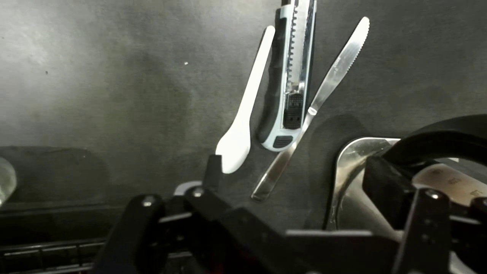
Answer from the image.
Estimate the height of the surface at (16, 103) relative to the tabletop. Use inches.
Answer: 0.0 in
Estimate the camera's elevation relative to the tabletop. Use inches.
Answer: 10.5 in
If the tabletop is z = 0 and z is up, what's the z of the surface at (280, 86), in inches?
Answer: 0.8 in
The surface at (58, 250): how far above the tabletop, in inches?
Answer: 1.9 in
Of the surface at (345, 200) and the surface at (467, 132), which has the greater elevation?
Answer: the surface at (467, 132)
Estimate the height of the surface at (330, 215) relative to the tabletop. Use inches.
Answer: 0.6 in
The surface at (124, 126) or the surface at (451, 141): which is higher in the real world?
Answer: the surface at (451, 141)
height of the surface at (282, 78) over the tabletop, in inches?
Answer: 0.8 in
